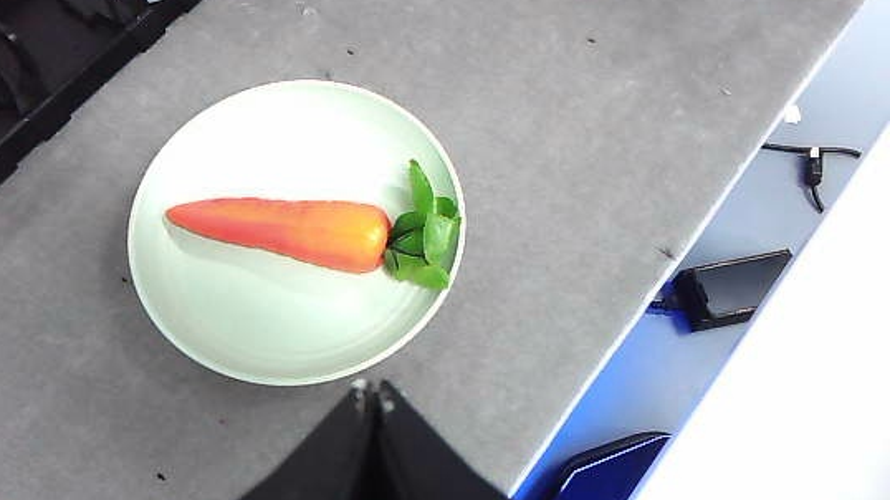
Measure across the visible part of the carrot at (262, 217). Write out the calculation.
Real span: about 12.7 cm
Opposite edges: (190, 202), (386, 244)
Span in pixels = sqrt((386 - 190)^2 + (244 - 202)^2) = 200 px
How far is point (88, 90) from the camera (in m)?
0.513
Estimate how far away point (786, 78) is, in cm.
49.7
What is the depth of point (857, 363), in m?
0.408
